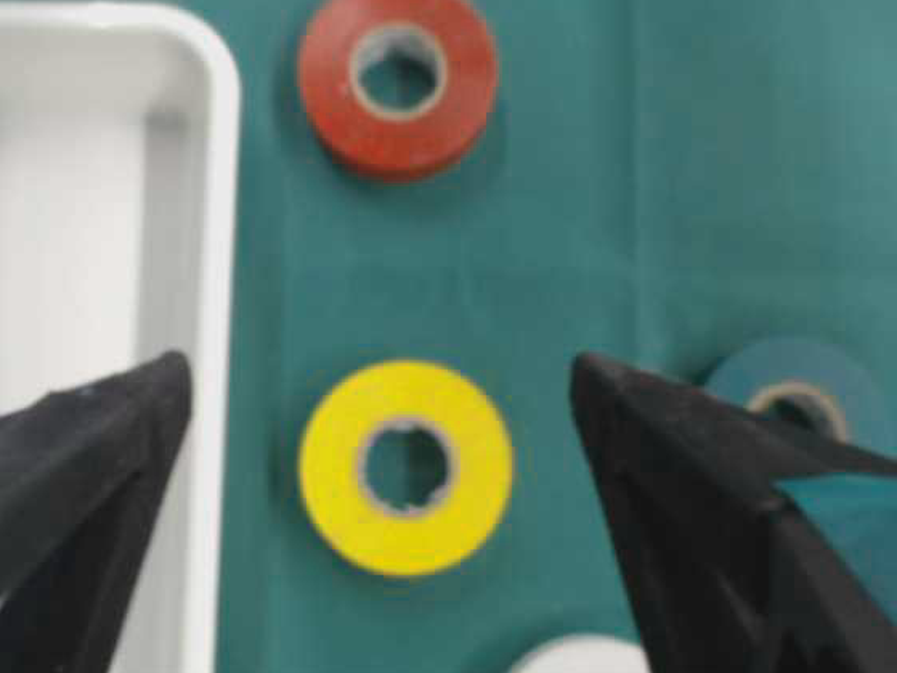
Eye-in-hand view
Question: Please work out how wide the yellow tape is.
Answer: It measures about 0.08 metres.

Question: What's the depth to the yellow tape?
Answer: Estimated at 0.38 metres.

